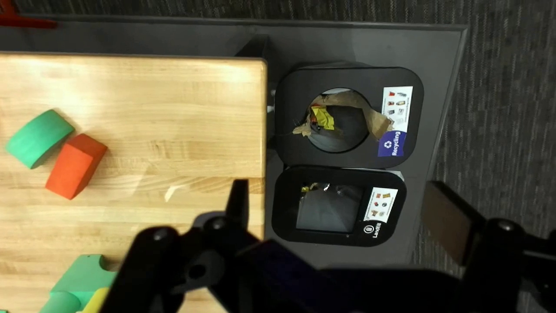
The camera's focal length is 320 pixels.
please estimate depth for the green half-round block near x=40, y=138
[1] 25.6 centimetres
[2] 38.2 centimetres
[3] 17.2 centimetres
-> [2] 38.2 centimetres
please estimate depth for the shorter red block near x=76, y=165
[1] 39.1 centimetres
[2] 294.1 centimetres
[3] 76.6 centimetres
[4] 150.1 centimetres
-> [1] 39.1 centimetres
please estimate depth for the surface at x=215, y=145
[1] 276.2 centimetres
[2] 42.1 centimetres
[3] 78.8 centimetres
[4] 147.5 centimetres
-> [2] 42.1 centimetres
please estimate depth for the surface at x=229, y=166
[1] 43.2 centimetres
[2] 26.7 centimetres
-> [1] 43.2 centimetres
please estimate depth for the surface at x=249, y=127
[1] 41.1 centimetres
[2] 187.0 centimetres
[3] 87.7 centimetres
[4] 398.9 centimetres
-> [1] 41.1 centimetres
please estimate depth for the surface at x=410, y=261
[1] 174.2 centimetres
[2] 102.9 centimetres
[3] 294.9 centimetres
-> [1] 174.2 centimetres
